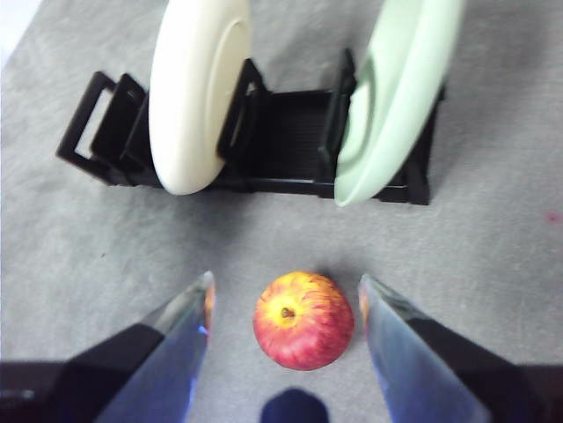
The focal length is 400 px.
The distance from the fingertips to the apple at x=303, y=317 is 15.1 centimeters.
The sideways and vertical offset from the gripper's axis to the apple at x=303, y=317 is 1.1 centimeters to the right and 9.7 centimeters down.
